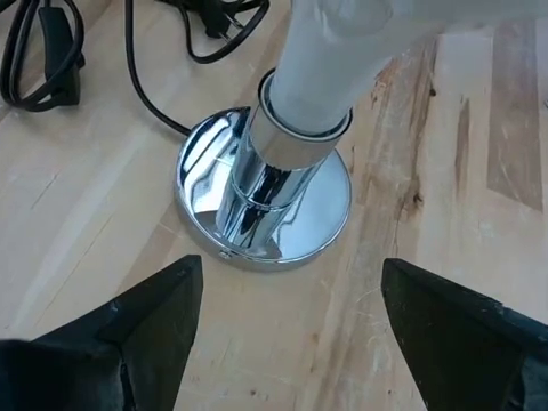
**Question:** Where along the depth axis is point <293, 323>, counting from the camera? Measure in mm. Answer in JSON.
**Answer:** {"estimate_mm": 185}

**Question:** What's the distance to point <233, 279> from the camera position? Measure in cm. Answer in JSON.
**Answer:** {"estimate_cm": 18.7}

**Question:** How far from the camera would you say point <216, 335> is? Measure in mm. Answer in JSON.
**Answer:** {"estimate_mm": 172}

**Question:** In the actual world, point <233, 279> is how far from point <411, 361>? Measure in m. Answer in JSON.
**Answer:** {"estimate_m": 0.111}

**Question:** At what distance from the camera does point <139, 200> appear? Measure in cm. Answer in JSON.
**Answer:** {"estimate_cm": 19.3}

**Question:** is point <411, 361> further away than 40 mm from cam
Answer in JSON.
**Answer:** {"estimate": true}

